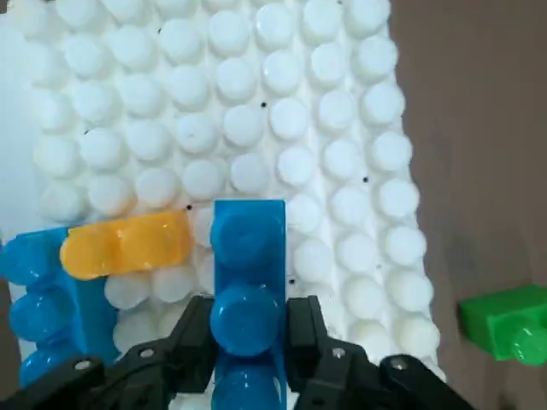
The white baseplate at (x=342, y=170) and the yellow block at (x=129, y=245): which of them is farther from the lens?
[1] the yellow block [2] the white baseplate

[2]

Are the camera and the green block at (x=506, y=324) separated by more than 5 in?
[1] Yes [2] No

[1]

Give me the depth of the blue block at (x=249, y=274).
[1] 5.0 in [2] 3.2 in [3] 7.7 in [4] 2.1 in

[1]

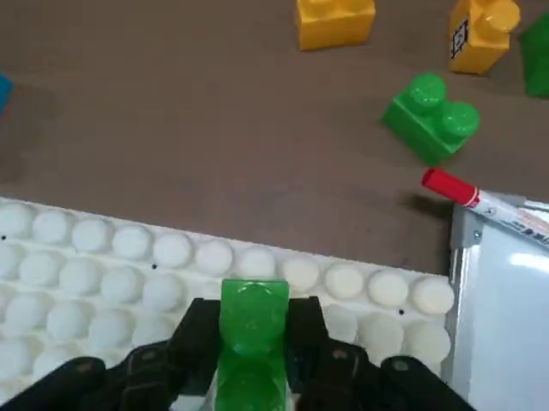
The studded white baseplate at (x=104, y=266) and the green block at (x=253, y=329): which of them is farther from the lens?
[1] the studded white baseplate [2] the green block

[1]

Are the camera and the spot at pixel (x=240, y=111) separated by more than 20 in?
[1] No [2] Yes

[1]

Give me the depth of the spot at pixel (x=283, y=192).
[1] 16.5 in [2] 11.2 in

[2]

